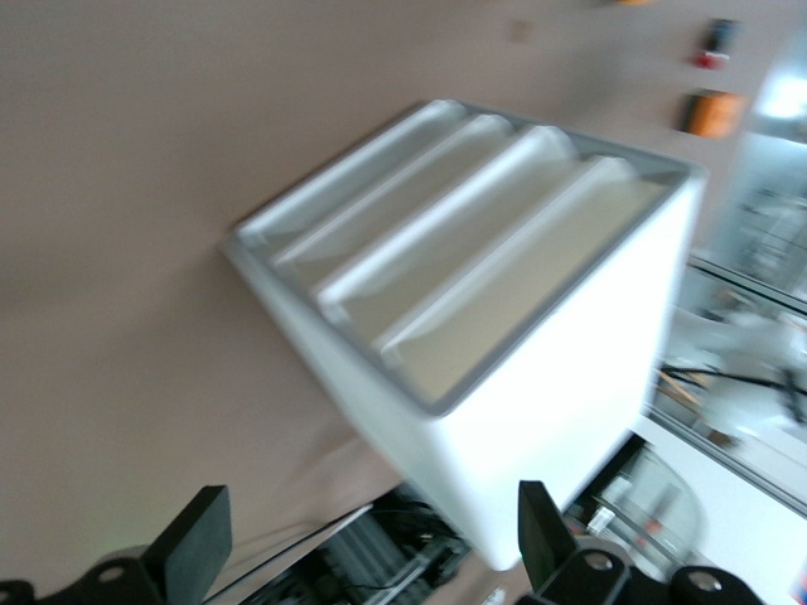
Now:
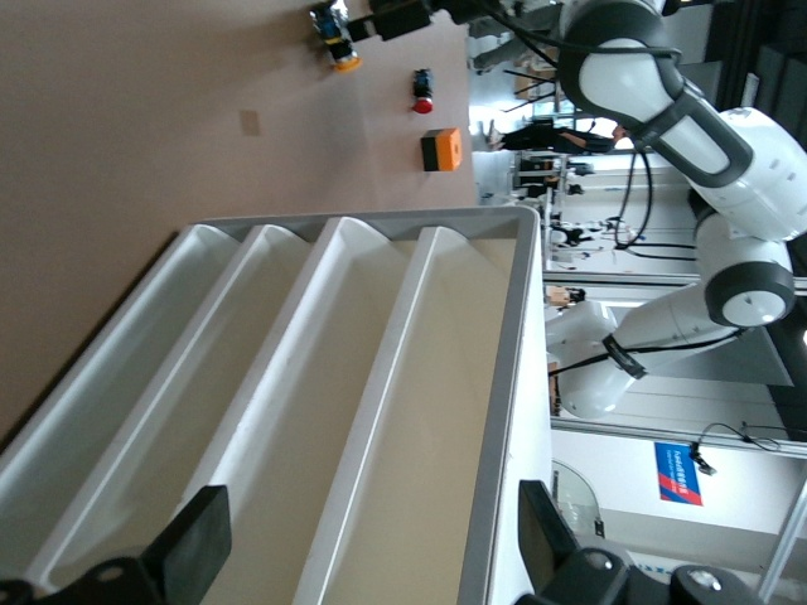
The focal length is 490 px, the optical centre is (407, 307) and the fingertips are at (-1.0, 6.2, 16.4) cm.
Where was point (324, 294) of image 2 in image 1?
[503, 177]
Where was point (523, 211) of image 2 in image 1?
[686, 167]
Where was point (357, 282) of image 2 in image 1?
[533, 181]
